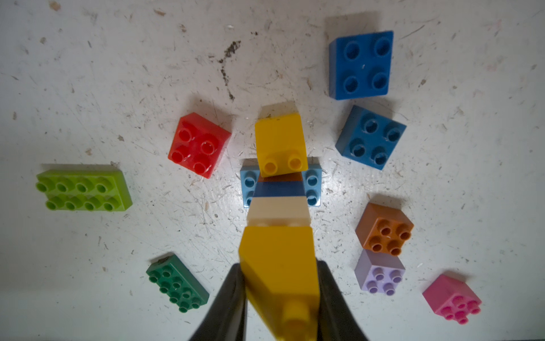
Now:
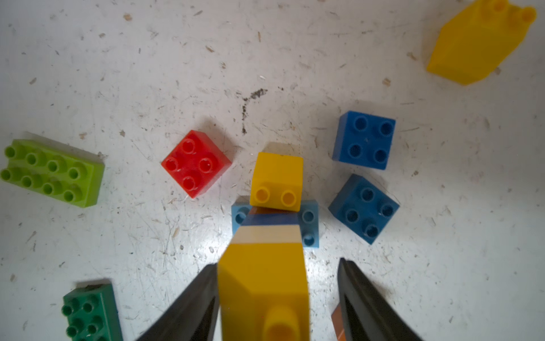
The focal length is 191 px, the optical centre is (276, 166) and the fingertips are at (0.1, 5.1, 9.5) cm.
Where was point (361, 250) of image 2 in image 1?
[373, 174]
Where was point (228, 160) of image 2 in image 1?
[227, 132]
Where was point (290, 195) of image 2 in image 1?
[296, 160]
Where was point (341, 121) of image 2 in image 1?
[331, 51]
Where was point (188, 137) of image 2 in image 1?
[181, 126]
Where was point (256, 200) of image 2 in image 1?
[266, 172]
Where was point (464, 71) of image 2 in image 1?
out of view
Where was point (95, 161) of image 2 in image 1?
[112, 170]
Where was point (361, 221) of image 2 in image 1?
[369, 152]
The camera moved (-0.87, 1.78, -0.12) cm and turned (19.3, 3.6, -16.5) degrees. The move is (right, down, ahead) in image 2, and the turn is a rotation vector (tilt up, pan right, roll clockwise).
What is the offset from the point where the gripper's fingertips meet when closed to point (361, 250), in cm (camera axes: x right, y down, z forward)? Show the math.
In image 1: (373, 174)
Lens distortion: small, but non-square pixels can throw off triangulation
Estimated depth ≈ 15.2 cm
Right of the camera ≈ 6.7 cm
Down from the camera ≈ 6.2 cm
From the fingertips = (right, down, depth) - fingertips = (6.7, 6.2, 15.2) - (0.1, 5.1, 9.5) = (6.6, 1.1, 5.7) cm
Between the fingers? no
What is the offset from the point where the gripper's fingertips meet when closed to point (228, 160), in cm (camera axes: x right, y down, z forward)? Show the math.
In image 1: (227, 132)
Lens distortion: small
Corrected for the turn = (227, 132) rotated by (-19.3, -3.6, 16.5) degrees = (217, 182)
Shift in y = 182 - 160 = 22 px
Pixels from centre = 182 - 166 = 16 px
Depth = (focal length × move down - pixels from centre × move ahead) / shift = (191 × 1.78 - 16 × (-0.12)) / 22 = (339.98 - (-1.92)) / 22 = 341.9 / 22 = 15.5 cm
Right of the camera = (x - centre x) × depth / focal length = (228 - 276) × 15.5 / 191 = -3.9 cm
Down from the camera = (y - centre y) × depth / focal length = (160 - 166) × 15.5 / 191 = -0.5 cm
From the fingertips = (right, down, depth) - fingertips = (-3.9, -0.5, 15.5) - (0.1, 5.1, 9.5) = (-4.0, -5.6, 6.0) cm
Between the fingers? no
